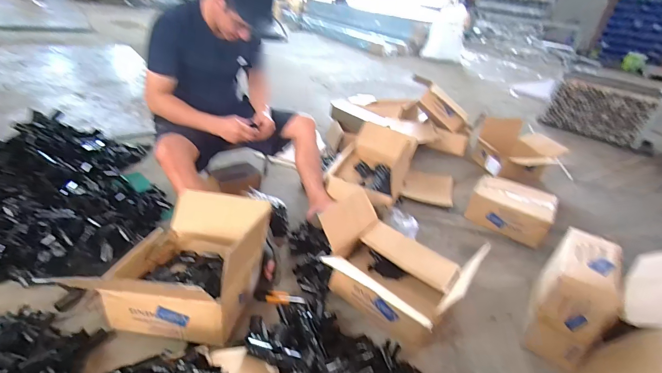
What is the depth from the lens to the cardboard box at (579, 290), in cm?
100.4
